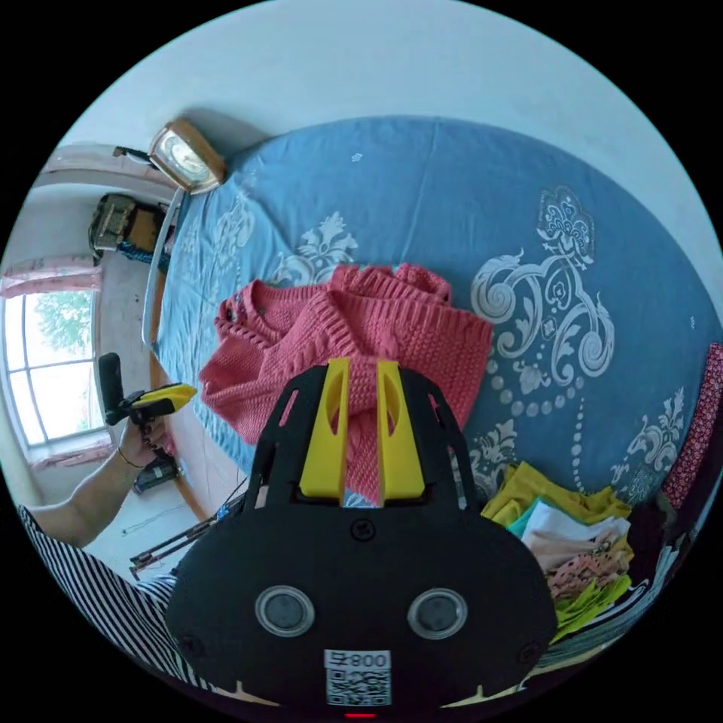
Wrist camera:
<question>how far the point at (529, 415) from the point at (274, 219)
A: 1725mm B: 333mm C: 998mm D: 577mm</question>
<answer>D</answer>
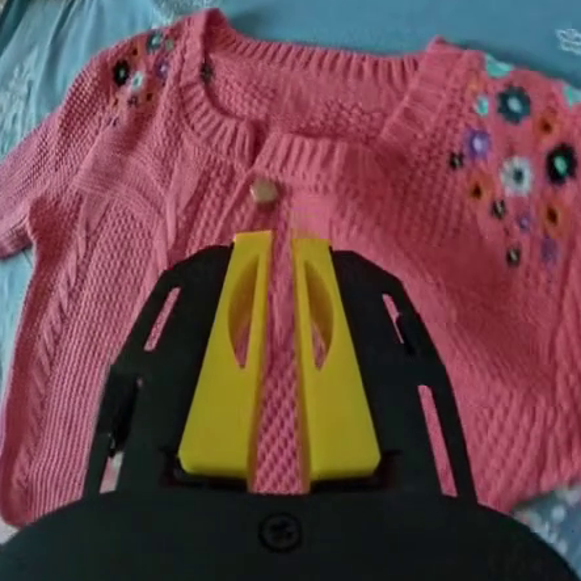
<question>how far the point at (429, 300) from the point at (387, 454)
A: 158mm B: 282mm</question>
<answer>A</answer>
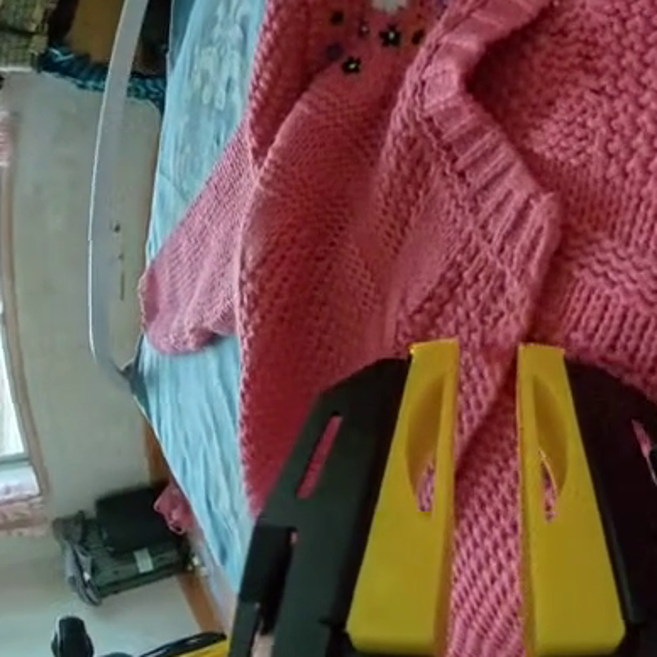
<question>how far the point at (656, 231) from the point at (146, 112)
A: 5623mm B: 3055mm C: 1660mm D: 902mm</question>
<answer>B</answer>
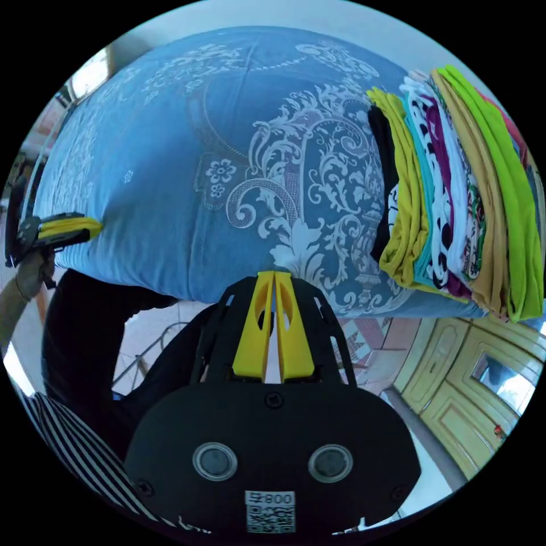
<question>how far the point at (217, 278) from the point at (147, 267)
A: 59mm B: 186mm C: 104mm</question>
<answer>C</answer>
